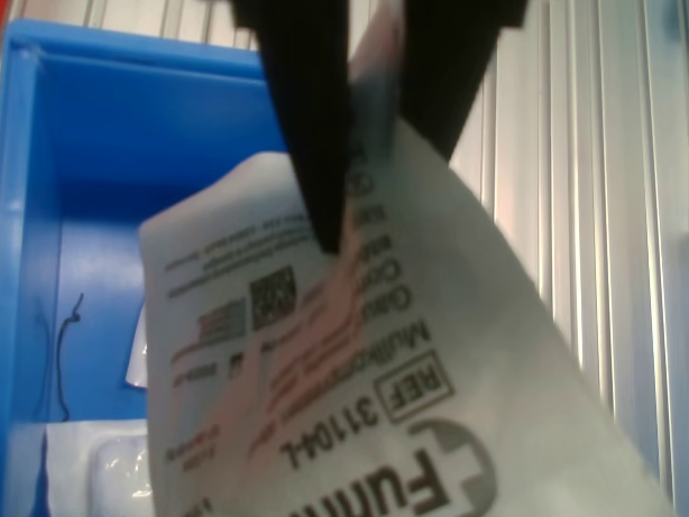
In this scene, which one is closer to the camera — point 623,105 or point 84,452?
point 84,452

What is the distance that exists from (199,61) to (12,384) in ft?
0.42

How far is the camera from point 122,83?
25.9 cm

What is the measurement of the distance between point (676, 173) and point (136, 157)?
36.2cm

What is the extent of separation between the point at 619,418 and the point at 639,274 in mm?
95

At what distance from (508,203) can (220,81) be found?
229 mm

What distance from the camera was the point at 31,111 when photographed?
236 millimetres

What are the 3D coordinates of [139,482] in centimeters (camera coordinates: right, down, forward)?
(-8.7, 9.6, 29.5)

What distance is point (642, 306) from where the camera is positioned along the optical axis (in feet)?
1.45

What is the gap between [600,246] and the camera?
44.3 centimetres

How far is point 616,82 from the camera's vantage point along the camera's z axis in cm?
48.1

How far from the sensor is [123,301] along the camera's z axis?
13.52 inches

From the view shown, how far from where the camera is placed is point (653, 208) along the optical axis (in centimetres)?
46.3

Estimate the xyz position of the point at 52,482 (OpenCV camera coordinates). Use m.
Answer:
(-0.130, 0.100, 0.308)

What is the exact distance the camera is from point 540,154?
44.7cm

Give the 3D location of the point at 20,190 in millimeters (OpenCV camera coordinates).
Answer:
(-106, -23, 227)

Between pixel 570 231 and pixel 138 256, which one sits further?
pixel 570 231

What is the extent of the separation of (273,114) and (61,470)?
0.606 ft

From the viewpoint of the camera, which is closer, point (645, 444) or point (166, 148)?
point (166, 148)

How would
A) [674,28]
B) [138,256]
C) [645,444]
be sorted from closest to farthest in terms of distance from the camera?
[138,256] → [645,444] → [674,28]

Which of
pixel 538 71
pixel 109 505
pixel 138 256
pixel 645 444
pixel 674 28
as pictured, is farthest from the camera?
pixel 674 28

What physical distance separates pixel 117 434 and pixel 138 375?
2.9 centimetres

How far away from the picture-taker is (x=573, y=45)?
1.568 ft
